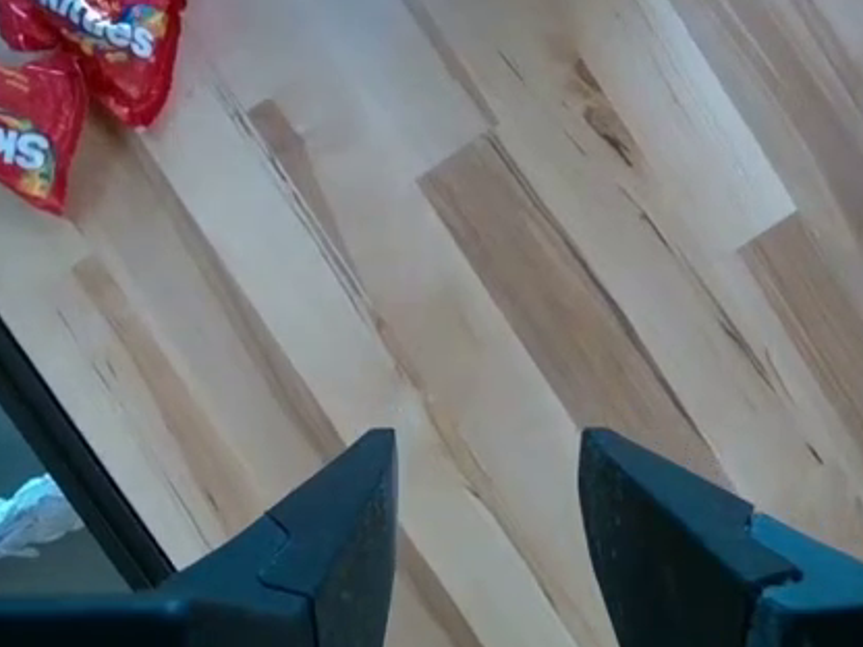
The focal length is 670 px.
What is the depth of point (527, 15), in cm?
28.4
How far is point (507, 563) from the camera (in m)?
0.299
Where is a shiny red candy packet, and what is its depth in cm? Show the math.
Position in the image: (92, 11)
Opposite edges: (11, 46), (177, 46)
Span in the image = 177 - 11 = 166 px
True span ≈ 6.3 cm
Depth = focal length × true span / span in the image = 670 × 6.3 / 166 = 25.4 cm
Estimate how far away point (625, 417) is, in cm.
29.5
